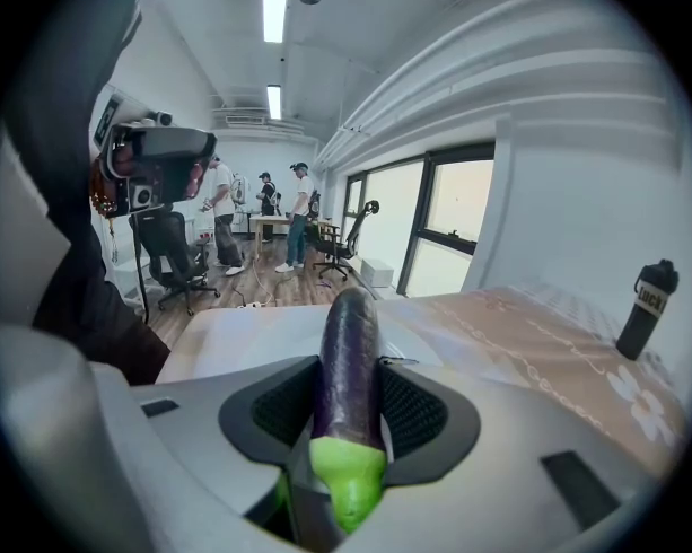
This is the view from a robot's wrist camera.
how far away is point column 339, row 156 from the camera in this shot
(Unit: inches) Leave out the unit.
114.6
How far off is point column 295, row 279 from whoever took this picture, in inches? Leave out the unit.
92.8
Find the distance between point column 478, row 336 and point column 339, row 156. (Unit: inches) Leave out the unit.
144.2
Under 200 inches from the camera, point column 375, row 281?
Yes
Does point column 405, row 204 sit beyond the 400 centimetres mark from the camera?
No
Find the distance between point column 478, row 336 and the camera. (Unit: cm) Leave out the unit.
17.6
